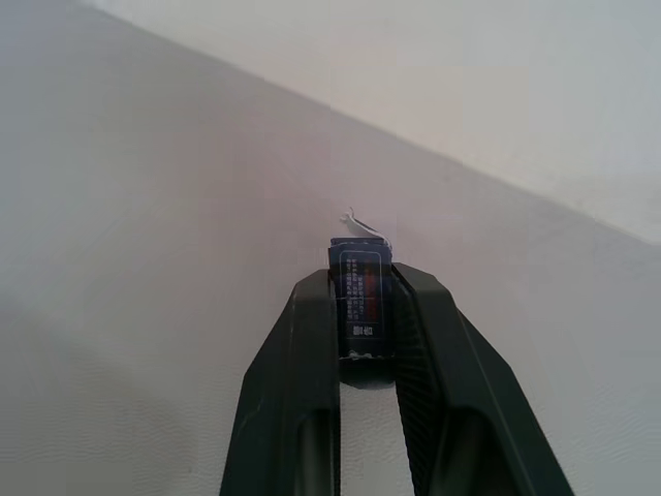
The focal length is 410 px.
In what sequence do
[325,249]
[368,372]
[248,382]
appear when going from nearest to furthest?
[248,382] < [368,372] < [325,249]

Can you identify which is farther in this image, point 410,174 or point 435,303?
point 410,174

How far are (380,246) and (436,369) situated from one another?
0.127ft

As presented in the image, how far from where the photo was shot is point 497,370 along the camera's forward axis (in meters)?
0.062

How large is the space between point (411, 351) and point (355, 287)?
0.075 feet

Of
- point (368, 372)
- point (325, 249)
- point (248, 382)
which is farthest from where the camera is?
point (325, 249)

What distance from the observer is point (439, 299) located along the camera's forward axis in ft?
0.242

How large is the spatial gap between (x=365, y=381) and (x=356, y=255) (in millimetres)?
27

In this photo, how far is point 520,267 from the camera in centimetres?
11.7

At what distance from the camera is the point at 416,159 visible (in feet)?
0.438

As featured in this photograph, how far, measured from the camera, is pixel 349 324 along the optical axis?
0.278 feet

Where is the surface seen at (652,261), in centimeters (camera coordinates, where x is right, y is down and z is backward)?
(9.5, 0.5, -11.7)

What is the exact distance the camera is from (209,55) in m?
0.159

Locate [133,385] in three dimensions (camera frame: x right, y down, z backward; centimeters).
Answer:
(-4.7, 3.4, -9.8)

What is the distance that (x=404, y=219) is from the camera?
0.124 meters

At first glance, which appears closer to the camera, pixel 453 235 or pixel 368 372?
pixel 368 372

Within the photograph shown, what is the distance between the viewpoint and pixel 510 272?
0.381 ft

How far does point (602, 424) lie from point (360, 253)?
70 millimetres

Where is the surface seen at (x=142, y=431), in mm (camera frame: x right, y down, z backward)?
(-42, 43, -93)

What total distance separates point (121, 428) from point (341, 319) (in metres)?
0.058

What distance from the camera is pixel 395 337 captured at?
83mm

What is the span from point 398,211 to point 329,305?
61 mm

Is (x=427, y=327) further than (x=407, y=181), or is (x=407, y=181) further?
(x=407, y=181)
